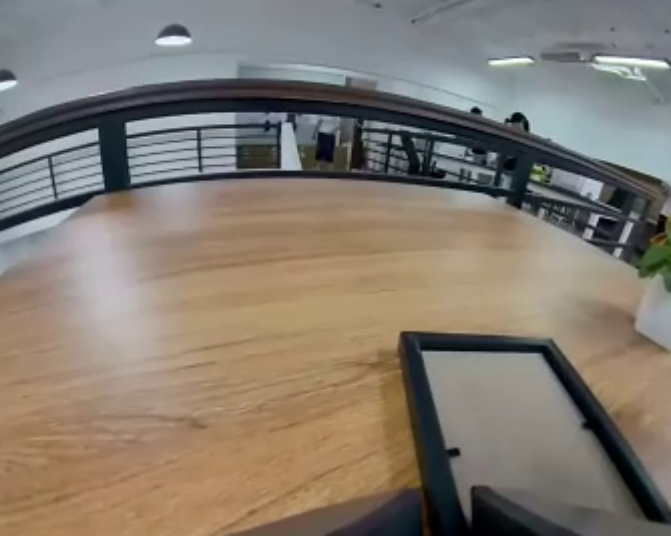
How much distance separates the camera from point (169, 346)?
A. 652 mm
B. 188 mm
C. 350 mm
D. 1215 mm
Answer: B
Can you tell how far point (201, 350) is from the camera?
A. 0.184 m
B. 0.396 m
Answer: A
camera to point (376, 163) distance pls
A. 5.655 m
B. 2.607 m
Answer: A
